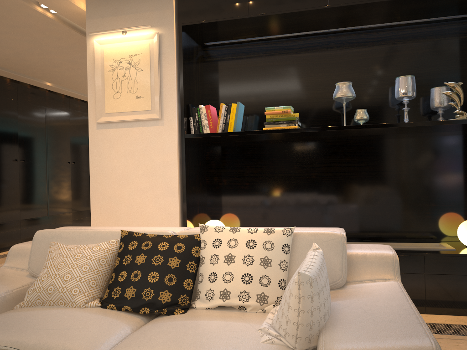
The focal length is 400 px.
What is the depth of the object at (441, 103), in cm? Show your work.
Edges: (439, 86), (441, 120)
Physical size ≈ 27.4 cm
Size in pixels = √((441 - 439)² + (120 - 86)²) = 34 px
Distance = focal length × physical size / size in pixels = 400 × 27.4 / 34 = 322.4 cm
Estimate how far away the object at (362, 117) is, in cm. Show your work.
Edges: (361, 109), (361, 124)
Physical size ≈ 12.9 cm
Size in pixels = 124 - 109 = 15 px
Distance = focal length × physical size / size in pixels = 400 × 12.9 / 15 = 344.0 cm
